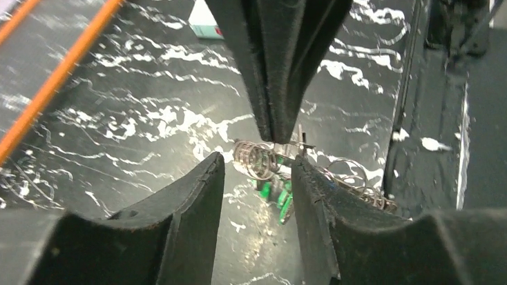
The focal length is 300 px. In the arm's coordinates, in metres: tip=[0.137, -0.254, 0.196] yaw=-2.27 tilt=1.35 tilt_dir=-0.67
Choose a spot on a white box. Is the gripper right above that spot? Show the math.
White box: pixel (202, 22)
Going straight down, the gripper lands at: (282, 218)
Gap right in the picture ≈ -0.102 m
Gap up in the picture ≈ 0.264 m
Picture right, in the arm's axes = (cos(yaw), sin(yaw)) = (cos(-2.27), sin(-2.27)) = (-0.644, -0.765)
Picture up, in the arm's axes = (-sin(yaw), cos(yaw)) = (0.765, -0.644)
Move = gap right · picture right + gap up · picture up = -0.102 · (-0.644, -0.765) + 0.264 · (0.765, -0.644) = (0.268, -0.092) m
Goal = tip + move = (0.137, -0.254) + (0.268, -0.092) = (0.405, -0.346) m
Length of the move = √(0.268² + (-0.092)²) = 0.283 m
Lined up (within 0.02 m)? 0.283 ≥ 0.02, so no
